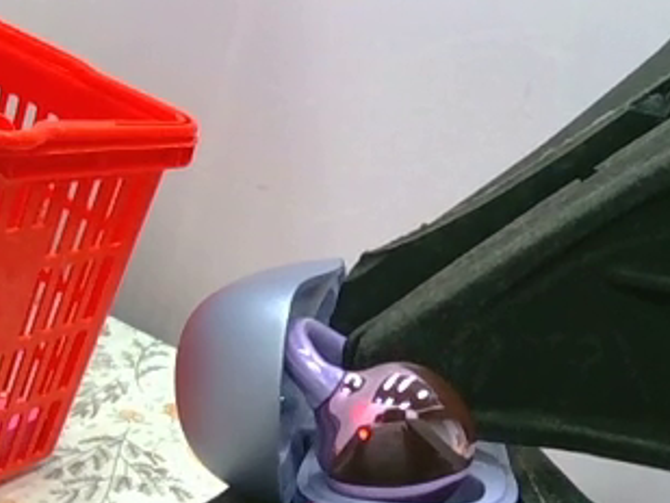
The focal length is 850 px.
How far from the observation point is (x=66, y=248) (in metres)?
0.46

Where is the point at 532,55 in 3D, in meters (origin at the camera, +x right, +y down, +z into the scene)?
(0.147, -0.145, 0.638)

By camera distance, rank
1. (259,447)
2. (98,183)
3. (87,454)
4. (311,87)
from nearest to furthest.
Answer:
(259,447) < (98,183) < (87,454) < (311,87)

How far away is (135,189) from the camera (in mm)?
481

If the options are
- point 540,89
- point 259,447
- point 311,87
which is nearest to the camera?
point 259,447

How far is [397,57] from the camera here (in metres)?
0.68

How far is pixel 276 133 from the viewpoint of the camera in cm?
72.8

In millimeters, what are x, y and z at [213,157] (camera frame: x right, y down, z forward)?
(-102, -79, 755)

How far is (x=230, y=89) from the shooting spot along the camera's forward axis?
0.74 meters

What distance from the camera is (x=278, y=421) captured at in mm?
95

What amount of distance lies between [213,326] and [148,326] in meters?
0.74

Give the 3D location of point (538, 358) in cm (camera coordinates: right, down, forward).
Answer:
(2.6, 1.3, 10.5)

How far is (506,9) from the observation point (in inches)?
25.14

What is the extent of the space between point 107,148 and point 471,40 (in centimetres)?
32.6

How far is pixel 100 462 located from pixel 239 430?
51.9 cm

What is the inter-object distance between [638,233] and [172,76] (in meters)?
0.69

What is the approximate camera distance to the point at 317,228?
732mm

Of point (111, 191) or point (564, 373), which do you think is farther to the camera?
point (111, 191)

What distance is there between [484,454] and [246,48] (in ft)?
2.12

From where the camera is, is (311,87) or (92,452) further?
(311,87)

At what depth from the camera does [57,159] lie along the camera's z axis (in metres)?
0.41

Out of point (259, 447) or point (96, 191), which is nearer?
point (259, 447)

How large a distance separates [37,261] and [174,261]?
34.3cm
